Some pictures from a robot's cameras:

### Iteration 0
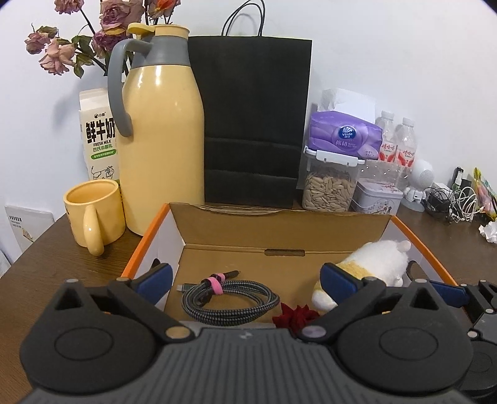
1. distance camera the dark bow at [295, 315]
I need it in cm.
18.5 cm

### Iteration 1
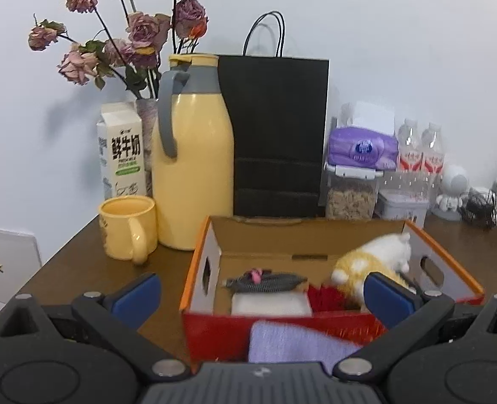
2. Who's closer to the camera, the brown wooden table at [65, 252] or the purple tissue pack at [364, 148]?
The brown wooden table
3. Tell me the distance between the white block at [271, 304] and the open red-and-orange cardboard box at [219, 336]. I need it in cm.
7.3 cm
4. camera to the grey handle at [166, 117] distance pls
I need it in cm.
41.7 cm

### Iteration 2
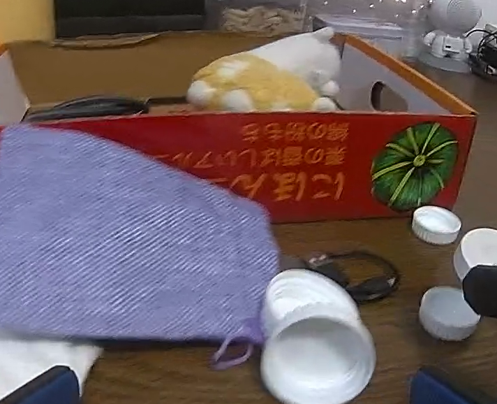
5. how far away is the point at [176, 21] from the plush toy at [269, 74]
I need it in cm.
31.4 cm
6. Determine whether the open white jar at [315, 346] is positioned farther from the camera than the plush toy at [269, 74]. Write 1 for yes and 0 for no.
0
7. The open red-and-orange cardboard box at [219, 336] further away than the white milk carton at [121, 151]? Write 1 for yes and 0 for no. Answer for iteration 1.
0
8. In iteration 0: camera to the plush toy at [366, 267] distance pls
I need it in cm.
18.9 cm

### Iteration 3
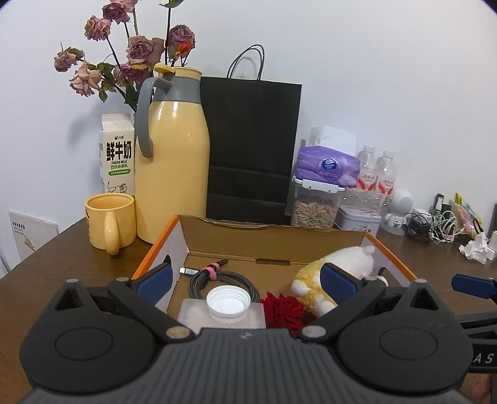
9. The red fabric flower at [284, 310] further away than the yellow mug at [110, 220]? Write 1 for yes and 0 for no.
0
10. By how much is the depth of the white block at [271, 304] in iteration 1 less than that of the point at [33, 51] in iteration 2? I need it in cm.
10.4 cm
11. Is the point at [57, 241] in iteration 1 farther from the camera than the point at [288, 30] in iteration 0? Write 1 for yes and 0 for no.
1

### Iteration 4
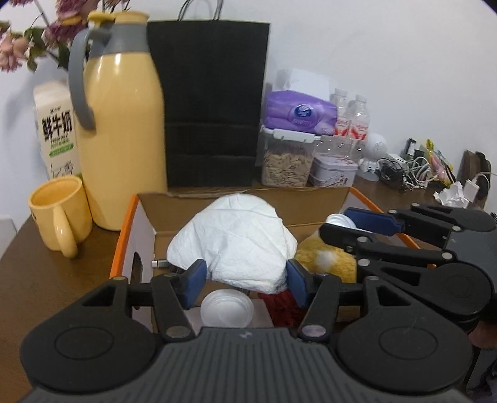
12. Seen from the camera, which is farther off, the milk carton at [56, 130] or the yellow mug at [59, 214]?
The milk carton
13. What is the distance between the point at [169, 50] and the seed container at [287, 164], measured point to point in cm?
31.5 cm
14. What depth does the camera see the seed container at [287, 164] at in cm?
44.9 cm
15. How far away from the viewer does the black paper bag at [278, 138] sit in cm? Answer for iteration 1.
59.9 cm

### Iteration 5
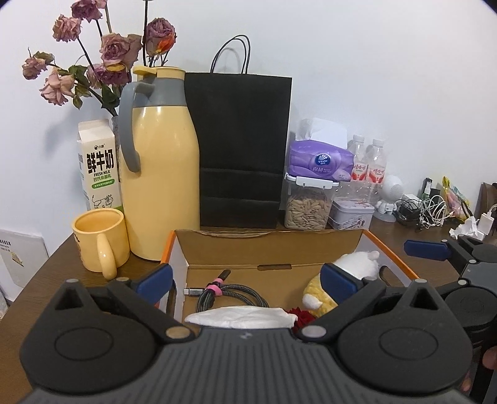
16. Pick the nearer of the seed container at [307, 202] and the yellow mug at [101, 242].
The yellow mug
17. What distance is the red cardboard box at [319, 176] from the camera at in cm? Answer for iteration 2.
29.2 cm
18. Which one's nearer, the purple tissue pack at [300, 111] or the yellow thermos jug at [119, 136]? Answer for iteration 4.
The yellow thermos jug
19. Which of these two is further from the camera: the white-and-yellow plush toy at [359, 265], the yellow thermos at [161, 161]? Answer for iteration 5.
The yellow thermos
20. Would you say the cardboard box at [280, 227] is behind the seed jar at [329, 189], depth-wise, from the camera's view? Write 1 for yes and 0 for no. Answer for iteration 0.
0
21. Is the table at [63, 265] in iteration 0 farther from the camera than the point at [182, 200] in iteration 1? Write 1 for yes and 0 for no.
0
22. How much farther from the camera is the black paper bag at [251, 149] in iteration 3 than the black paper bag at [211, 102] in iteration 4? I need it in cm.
10.1 cm
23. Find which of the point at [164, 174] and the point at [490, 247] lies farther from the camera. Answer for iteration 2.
The point at [164, 174]
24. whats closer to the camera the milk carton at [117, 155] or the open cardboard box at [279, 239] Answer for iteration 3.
The open cardboard box
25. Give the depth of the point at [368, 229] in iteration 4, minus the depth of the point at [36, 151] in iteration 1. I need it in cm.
-56.6 cm
